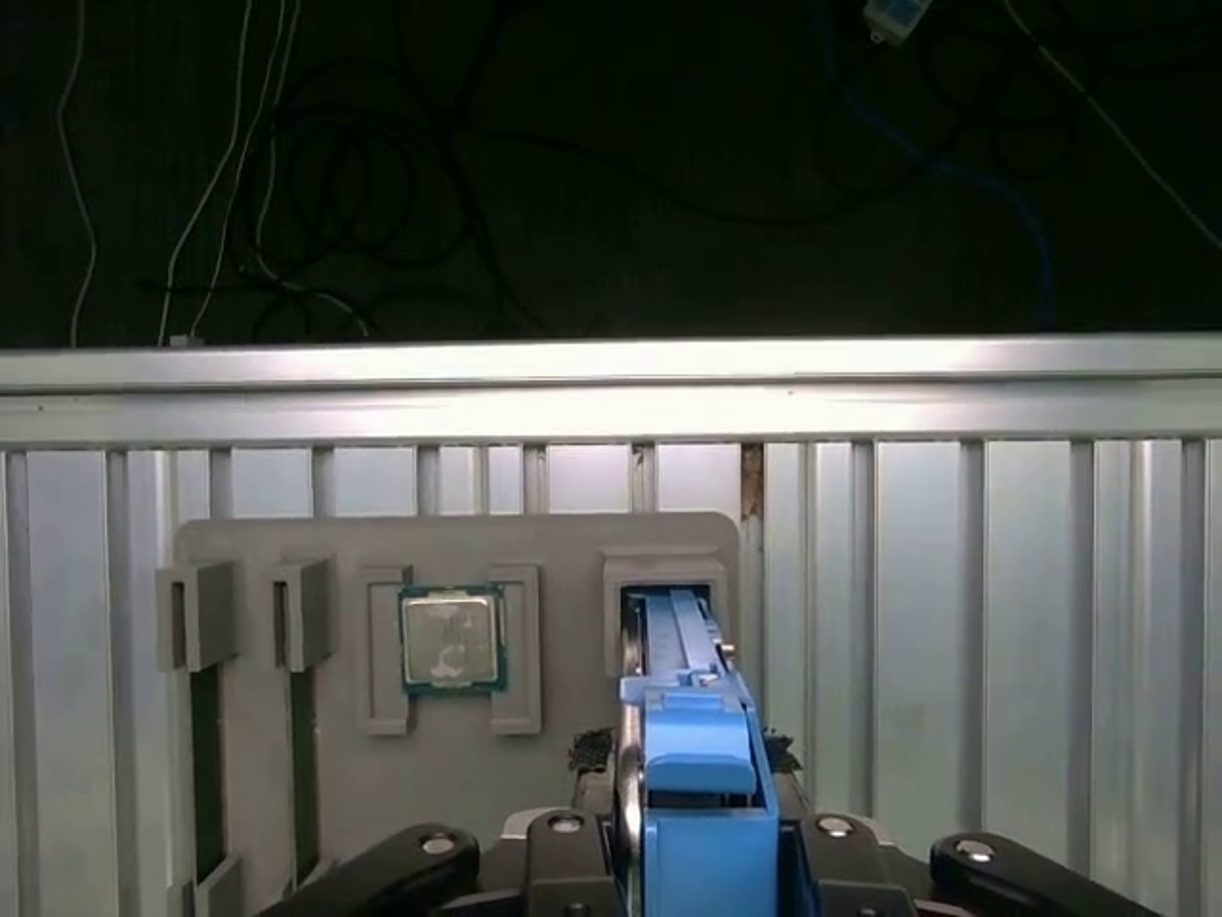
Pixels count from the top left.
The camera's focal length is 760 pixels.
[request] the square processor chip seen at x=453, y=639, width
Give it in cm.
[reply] approx. 3.6 cm
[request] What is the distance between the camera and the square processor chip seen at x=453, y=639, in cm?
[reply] approx. 25.9 cm
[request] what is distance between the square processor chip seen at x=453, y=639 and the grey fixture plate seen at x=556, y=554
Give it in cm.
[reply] approx. 4.6 cm
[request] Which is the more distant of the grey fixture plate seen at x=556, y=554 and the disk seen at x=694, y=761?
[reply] the grey fixture plate
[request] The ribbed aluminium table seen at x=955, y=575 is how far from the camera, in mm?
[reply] approx. 274 mm
